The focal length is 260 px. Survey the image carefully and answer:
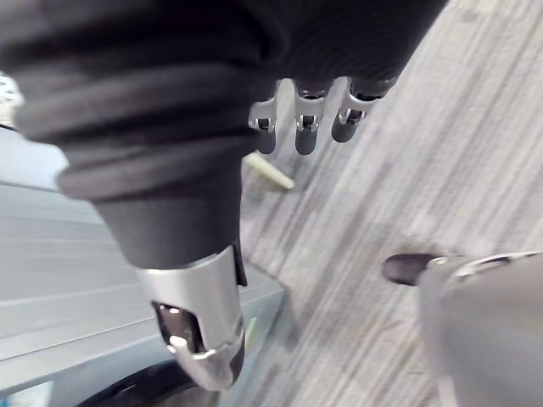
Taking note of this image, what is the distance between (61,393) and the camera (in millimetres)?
226

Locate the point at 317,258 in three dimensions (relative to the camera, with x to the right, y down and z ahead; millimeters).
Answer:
(125, 108, 616)

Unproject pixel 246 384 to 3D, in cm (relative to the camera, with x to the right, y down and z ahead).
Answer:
(-5.0, 44.3, 66.1)

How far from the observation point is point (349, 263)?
0.58 metres

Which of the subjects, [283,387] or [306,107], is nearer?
[306,107]

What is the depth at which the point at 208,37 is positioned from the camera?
42 millimetres

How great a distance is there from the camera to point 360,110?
0.465ft

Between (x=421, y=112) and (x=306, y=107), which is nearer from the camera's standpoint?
(x=306, y=107)

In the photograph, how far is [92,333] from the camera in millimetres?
273

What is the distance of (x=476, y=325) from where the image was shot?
17.0 centimetres

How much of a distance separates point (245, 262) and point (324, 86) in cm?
62.2

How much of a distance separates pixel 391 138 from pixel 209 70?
24.33 inches

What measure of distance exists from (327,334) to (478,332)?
466mm

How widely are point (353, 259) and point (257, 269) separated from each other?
0.25 metres

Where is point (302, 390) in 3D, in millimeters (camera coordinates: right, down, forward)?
(86, 415, 598)

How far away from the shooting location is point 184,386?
359 mm

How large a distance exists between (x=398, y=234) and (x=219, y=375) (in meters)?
0.55

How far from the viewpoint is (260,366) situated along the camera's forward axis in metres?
0.65

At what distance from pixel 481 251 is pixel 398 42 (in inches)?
22.43

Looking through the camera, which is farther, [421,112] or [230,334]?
[421,112]

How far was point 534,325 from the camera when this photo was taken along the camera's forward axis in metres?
0.13

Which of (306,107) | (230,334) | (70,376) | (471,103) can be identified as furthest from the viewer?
(471,103)

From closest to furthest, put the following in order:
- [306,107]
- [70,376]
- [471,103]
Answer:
[306,107] → [70,376] → [471,103]
